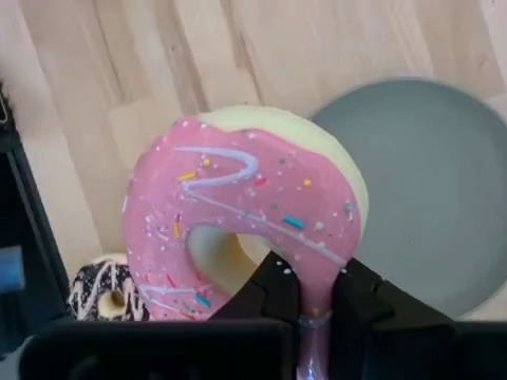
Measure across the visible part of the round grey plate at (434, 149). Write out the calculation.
Real size: about 19.2 cm
Edge pixels: (400, 79), (473, 307)
Size in the image = sqrt((473 - 400)^2 + (307 - 79)^2) = 239 px
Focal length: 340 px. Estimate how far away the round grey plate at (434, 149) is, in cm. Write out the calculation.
Depth = focal length * real size / size in the image = 340 * 19.2 / 239 = 27.3 cm
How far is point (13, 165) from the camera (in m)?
0.327
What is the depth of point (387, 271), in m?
0.283
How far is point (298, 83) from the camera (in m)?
0.287
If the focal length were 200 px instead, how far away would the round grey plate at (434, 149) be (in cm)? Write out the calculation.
Depth = focal length * real size / size in the image = 200 * 19.2 / 239 = 16.1 cm
